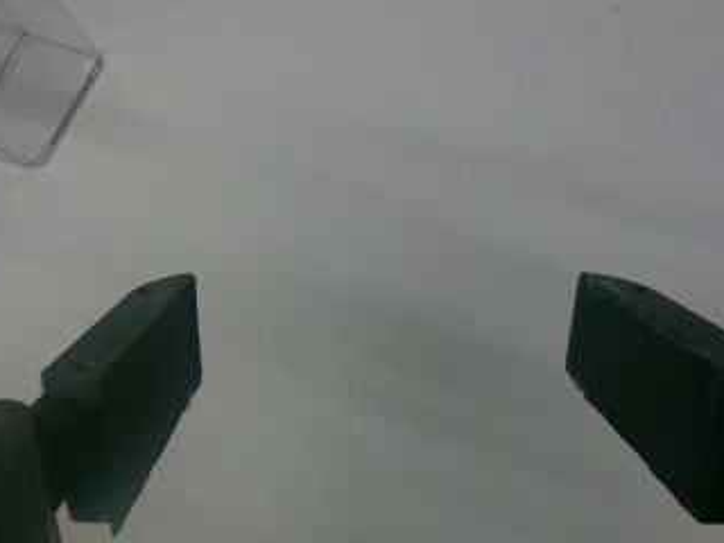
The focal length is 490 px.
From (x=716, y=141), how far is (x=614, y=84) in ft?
0.138

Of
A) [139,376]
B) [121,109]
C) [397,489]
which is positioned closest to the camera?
[139,376]

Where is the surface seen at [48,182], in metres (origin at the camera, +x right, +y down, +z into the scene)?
(-0.129, -0.037, 0.196)

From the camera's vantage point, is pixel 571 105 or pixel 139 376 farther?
pixel 571 105

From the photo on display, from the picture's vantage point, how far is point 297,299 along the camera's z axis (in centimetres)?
17.9

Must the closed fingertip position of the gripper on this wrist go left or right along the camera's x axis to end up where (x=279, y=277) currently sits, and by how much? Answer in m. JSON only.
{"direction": "left", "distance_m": 0.034}

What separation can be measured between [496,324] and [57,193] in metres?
0.180

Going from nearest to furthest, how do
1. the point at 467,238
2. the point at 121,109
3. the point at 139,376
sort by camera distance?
1. the point at 139,376
2. the point at 467,238
3. the point at 121,109

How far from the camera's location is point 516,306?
0.175m

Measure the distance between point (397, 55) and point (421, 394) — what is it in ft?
0.449

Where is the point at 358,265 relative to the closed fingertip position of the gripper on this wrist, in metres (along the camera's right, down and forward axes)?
(-0.005, -0.008, 0.068)

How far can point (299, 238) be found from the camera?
0.185 meters

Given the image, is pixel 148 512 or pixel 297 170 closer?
pixel 148 512

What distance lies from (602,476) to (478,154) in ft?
0.390

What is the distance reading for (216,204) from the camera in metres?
0.190

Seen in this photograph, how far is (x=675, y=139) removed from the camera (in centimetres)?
18.9

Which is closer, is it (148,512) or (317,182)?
(148,512)

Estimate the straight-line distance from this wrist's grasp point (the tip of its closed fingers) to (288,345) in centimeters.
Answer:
7.1

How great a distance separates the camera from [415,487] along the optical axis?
161mm

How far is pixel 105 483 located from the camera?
63 millimetres

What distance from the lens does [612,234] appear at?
0.593ft

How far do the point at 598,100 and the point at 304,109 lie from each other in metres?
0.116

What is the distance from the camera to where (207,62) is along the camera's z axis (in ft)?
0.683

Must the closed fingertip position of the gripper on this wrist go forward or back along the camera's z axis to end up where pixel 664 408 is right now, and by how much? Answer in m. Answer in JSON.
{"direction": "back", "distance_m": 0.036}

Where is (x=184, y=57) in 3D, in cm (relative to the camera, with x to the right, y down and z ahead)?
(-7.7, -9.3, 21.0)

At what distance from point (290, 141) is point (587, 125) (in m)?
0.115

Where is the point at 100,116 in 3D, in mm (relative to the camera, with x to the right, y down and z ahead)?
(-112, -66, 204)
